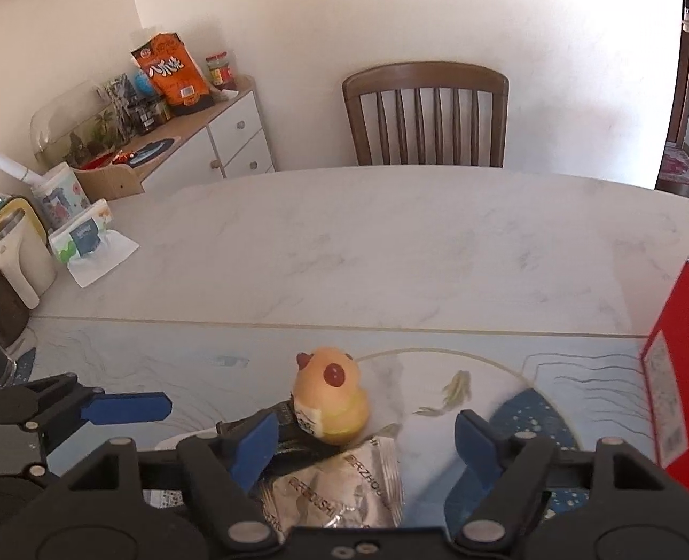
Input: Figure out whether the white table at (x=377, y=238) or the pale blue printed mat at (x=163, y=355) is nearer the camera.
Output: The pale blue printed mat
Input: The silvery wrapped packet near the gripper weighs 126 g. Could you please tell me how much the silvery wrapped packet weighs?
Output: The silvery wrapped packet weighs 126 g.
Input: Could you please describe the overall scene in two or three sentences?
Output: A pale, marble-patterned table fills most of the view, with a small yellow-orange toy, some wrapped packets and a few household items on it. A dark wooden chair stands on the far side, and a cabinet with jars and an orange bag on top is in the corner. Dark gripper parts with blue tips are visible along the bottom.
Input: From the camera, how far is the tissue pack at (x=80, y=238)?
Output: 20.2 inches
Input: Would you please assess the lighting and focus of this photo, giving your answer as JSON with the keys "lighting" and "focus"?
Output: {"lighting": "bright indoor light, with a very bright area of wall at the upper right", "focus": "slightly soft"}
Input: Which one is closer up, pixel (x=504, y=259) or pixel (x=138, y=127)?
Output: Pixel (x=504, y=259)
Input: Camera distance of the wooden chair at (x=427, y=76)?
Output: 38.6 inches
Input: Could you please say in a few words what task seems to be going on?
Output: Possibly picking up tabletop items
